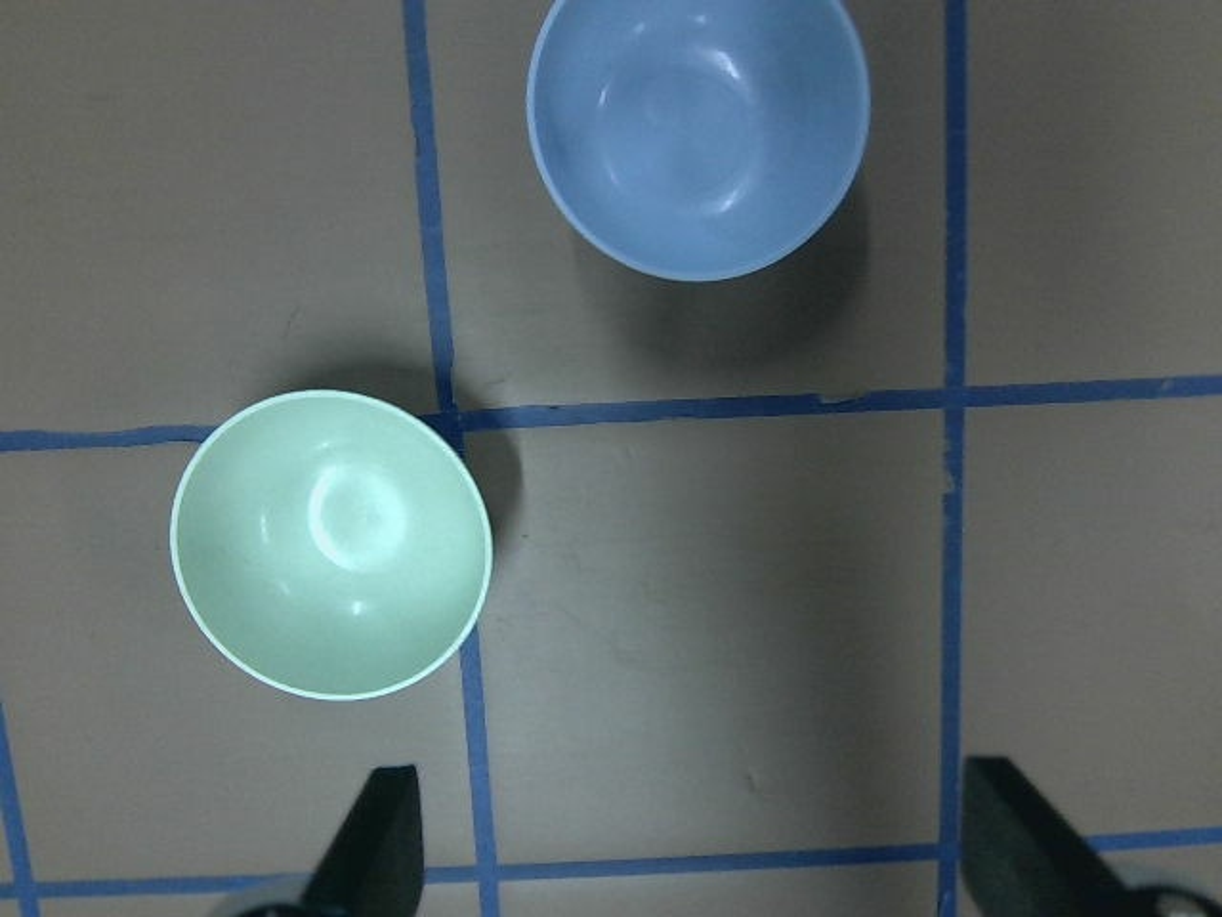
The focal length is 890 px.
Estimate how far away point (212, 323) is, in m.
0.415
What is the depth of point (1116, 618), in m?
0.445
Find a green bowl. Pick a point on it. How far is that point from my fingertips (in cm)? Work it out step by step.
Where the fingertips would meet: pixel (684, 779), depth ≈ 16.0 cm
Green bowl: pixel (333, 533), depth ≈ 42.4 cm
Ahead = object depth - fingertip depth = 42.4 - 16.0 = 26.4 cm
Right of the fingertips ≈ -14.8 cm
Down from the fingertips ≈ -2.3 cm
Total distance = √(ahead² + right² + down²) = √(26.4² + (-14.8)² + (-2.3)²) = 30.4 cm
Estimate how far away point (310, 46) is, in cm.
39.5
